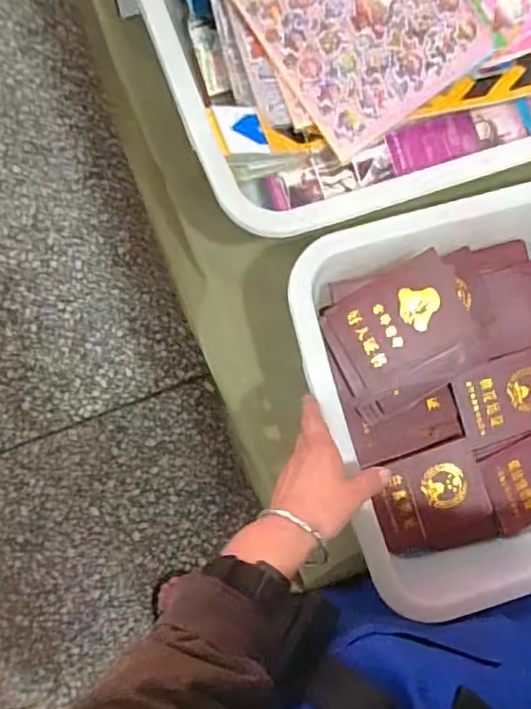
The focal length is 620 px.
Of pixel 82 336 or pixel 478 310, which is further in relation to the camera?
pixel 82 336

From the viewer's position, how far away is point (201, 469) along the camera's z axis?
121.0 centimetres

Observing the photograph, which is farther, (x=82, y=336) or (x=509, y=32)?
(x=82, y=336)

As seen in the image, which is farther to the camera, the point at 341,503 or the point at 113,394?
the point at 113,394

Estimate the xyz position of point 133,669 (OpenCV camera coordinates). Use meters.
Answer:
(-0.073, 0.174, 0.325)

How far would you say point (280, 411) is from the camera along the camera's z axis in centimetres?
67.3

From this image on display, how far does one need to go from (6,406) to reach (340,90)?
2.916 ft

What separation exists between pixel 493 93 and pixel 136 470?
2.872ft

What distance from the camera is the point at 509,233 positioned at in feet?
2.19

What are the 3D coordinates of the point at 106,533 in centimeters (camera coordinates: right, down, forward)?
(-30.7, 35.0, 117.8)

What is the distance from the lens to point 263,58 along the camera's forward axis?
655 millimetres

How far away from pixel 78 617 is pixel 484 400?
90.9cm

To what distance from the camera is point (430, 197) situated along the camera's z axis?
1.994 feet

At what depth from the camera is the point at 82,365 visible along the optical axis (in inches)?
48.57

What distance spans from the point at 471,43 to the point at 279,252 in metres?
0.29

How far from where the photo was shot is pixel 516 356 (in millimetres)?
643

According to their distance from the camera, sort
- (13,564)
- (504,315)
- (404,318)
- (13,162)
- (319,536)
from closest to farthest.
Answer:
(319,536) < (404,318) < (504,315) < (13,564) < (13,162)

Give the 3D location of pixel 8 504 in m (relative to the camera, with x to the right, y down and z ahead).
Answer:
(-0.491, 0.291, 1.184)

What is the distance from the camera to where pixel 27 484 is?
119.4 centimetres

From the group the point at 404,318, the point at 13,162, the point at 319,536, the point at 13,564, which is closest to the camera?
the point at 319,536

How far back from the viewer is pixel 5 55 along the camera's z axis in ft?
4.45

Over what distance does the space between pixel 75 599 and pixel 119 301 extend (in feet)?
1.92

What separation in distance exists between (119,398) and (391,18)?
81.6 cm
